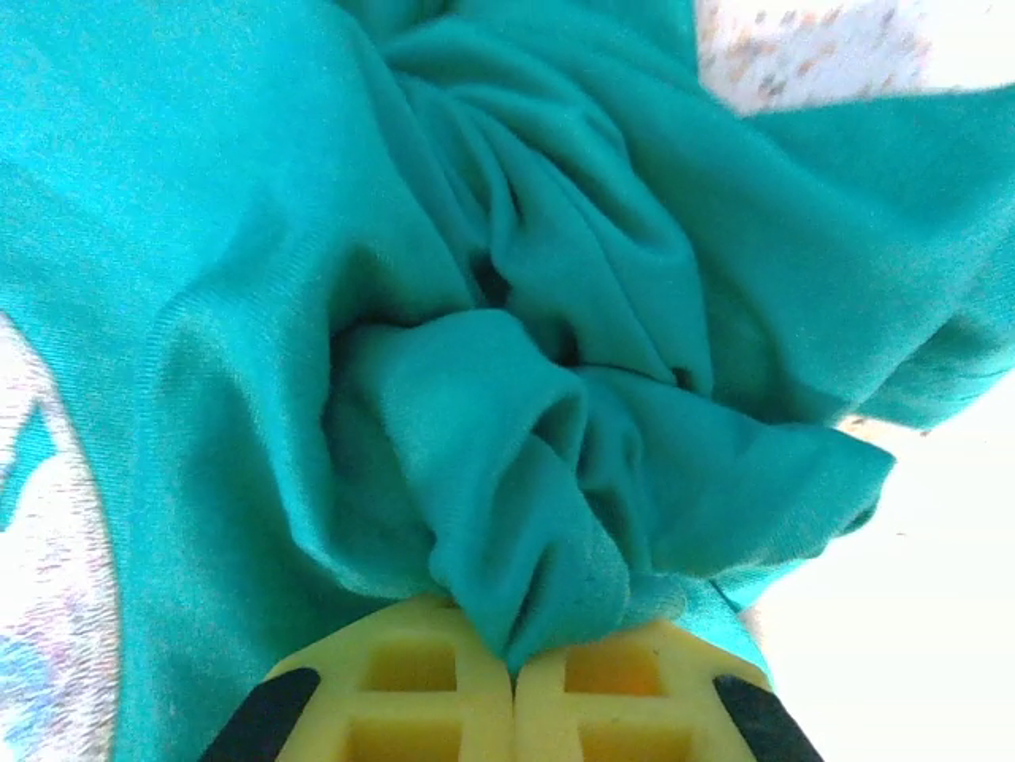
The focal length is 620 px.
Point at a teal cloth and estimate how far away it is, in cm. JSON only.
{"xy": [406, 297], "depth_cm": 7.8}
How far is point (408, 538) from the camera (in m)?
0.07
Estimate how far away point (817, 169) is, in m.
0.09
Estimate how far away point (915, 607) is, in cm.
11.1
